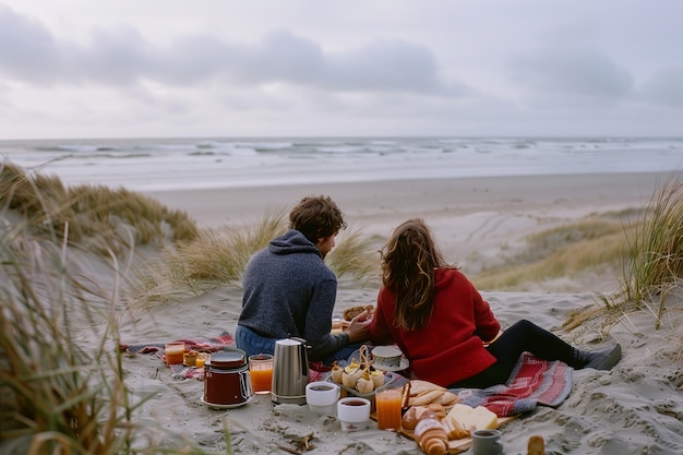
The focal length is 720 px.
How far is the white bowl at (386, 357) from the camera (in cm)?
464.1
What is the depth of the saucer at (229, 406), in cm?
423.0
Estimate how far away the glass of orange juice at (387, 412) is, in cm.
392.2
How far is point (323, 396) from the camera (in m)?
4.14
